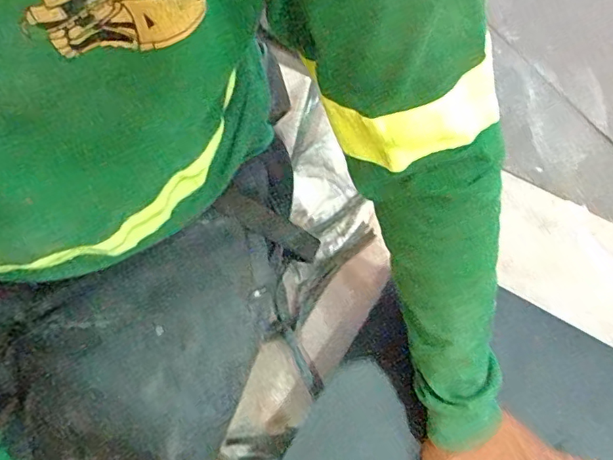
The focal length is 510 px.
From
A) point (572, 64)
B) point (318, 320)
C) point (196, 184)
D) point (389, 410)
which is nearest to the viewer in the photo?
point (196, 184)

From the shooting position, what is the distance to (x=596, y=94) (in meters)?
0.627

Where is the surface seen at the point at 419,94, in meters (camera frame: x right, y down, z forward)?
(0.061, -0.073, 0.272)

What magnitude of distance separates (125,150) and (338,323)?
34.1cm

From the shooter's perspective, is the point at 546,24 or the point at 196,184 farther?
the point at 546,24

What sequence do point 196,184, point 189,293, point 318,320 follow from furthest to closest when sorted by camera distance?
1. point 318,320
2. point 189,293
3. point 196,184

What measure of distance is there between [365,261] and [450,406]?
0.209 metres

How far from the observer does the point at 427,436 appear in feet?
1.505

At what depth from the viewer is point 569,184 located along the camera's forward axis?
59.2 cm

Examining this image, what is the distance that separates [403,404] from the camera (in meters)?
0.500

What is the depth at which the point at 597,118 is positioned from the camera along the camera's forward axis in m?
0.615

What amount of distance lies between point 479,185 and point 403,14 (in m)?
0.128

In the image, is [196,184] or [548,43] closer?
[196,184]

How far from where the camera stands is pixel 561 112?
2.043ft

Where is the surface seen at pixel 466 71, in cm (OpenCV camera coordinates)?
(8.9, -8.8, 27.6)

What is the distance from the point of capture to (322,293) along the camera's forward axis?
1.920 ft

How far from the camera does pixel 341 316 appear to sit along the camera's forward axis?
573 mm

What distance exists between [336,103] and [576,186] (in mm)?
421

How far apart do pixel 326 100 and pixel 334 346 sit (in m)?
0.325

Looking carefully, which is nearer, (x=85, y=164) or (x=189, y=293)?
(x=85, y=164)

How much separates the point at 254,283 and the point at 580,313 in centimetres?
38.0

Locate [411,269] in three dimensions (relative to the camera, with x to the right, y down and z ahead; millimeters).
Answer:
(79, 30, 375)

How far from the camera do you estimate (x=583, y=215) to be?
0.577 m
